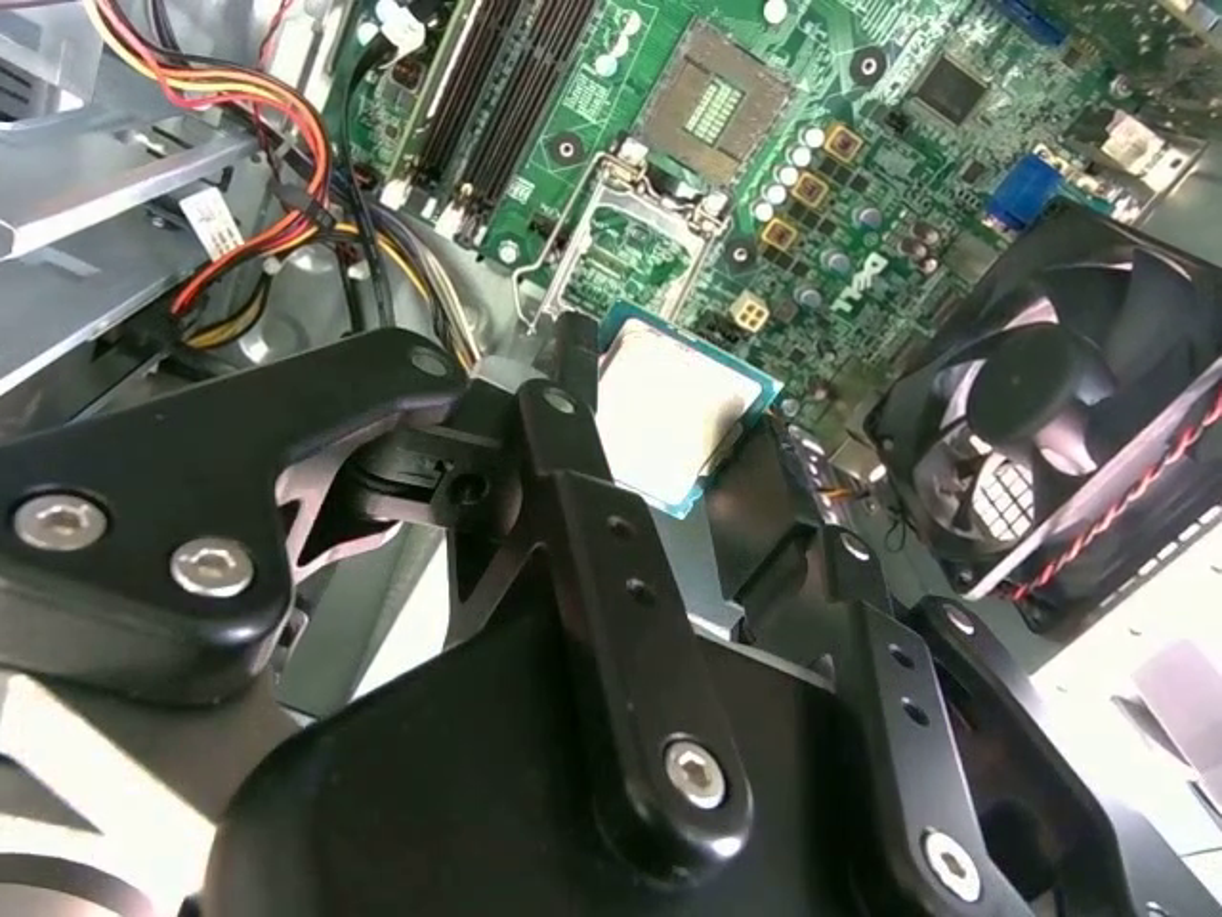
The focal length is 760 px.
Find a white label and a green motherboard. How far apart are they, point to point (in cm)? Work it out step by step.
White label: at (205, 209), depth ≈ 24.4 cm
Green motherboard: at (850, 128), depth ≈ 26.3 cm
Offset across the image ≈ 21.9 cm
Depth offset = 26.3 − 24.4 = 1.9 cm
Distance = √(offset across the image² + depth offset²) = √(21.9² + 1.9²) = 22.0 cm
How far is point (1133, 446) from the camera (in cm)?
16.3
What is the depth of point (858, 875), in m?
0.068
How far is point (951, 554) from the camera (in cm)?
20.1
